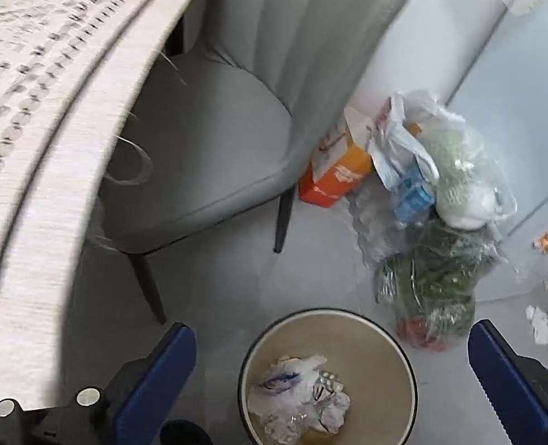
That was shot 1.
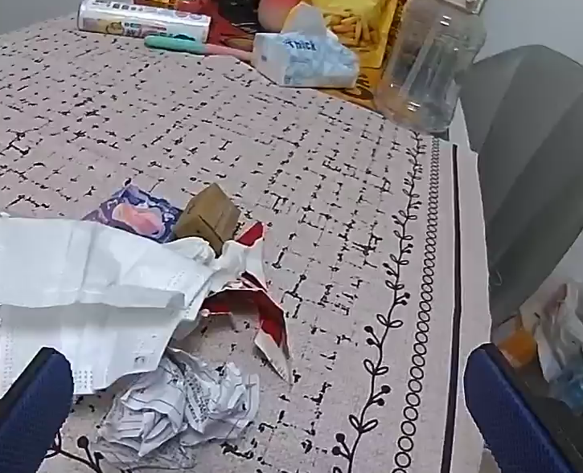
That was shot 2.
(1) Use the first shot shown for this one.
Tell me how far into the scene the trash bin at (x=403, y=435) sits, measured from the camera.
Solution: 37.2 cm
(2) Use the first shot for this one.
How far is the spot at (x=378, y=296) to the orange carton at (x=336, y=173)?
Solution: 37.1 cm
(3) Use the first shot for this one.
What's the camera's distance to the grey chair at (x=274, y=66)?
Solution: 66.3 cm
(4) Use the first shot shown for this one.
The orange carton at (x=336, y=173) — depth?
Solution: 96.3 cm
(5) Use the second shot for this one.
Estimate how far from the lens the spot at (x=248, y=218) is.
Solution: 40.2 cm
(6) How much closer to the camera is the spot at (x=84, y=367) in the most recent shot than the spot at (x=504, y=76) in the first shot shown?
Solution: 49.1 cm
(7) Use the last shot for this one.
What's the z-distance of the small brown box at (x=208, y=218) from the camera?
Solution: 33.2 cm
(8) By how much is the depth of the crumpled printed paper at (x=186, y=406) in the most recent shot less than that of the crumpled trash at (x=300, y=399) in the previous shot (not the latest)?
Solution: 36.2 cm
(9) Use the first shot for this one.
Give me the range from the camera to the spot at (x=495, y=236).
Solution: 69.2 cm
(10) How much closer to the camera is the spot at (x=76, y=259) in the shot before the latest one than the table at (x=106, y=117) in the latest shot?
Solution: 35.0 cm
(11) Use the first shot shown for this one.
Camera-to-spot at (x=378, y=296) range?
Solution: 92.5 cm
